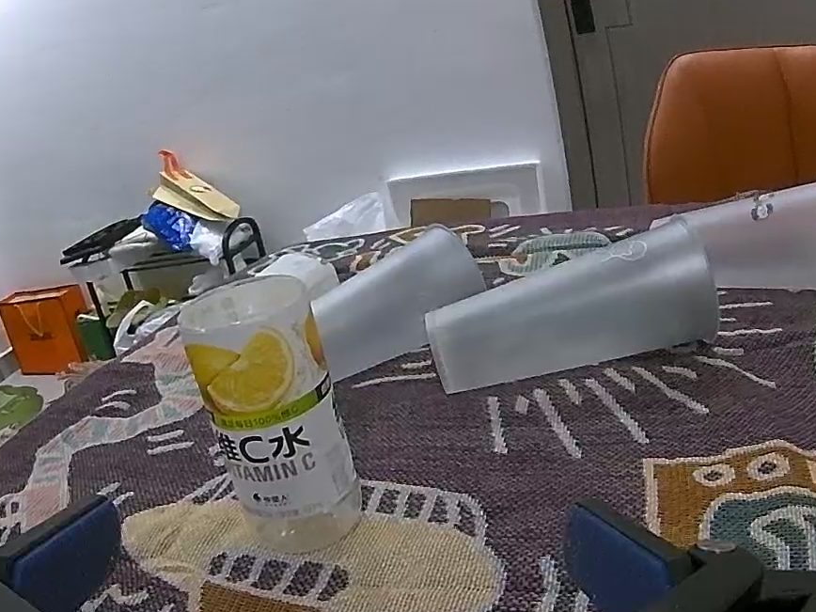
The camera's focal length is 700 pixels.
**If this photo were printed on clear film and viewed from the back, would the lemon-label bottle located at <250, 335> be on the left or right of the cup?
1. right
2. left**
1

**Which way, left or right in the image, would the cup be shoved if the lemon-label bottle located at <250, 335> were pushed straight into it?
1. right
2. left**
1

